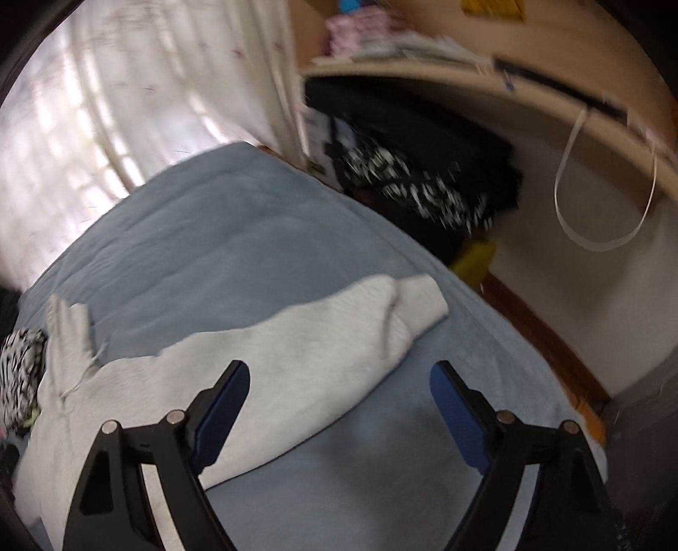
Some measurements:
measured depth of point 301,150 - 108 centimeters.
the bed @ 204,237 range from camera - 48 centimeters.
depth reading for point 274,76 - 76 centimeters.
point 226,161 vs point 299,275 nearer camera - Point 299,275.
